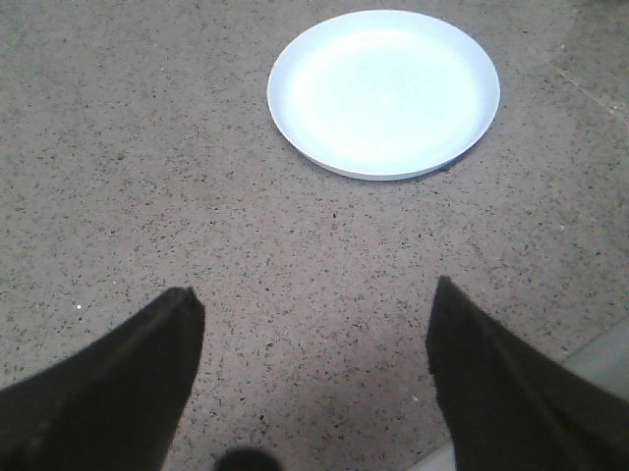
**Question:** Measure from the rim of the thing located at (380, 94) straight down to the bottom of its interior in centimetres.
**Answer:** About 1.6 cm.

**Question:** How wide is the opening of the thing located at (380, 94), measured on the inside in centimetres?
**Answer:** About 17.5 cm.

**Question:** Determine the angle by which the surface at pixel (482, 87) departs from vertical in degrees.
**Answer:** About 51°.

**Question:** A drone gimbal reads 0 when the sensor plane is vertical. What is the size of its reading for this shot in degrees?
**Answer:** About 60°.

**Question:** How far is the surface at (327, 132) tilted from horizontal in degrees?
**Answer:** About 2°.

